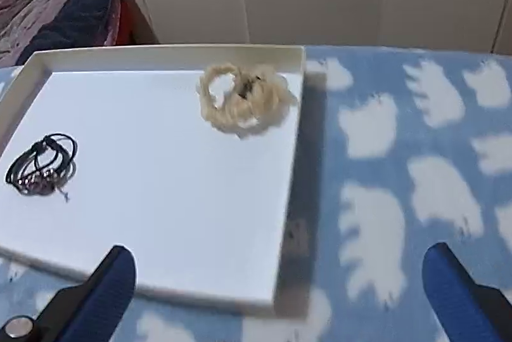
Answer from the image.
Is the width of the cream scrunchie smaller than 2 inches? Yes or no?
No
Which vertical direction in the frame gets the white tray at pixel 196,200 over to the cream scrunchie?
Up
